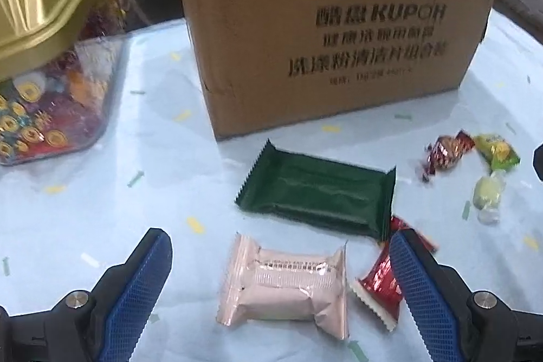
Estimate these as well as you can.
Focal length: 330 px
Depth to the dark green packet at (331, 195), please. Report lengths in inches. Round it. 8 inches, roughly.
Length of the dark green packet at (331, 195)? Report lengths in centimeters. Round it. That's around 9 centimeters.
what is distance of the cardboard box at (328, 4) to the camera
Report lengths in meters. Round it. Around 0.18 meters.
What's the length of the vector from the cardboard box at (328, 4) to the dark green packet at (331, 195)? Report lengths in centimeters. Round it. roughly 11 centimeters
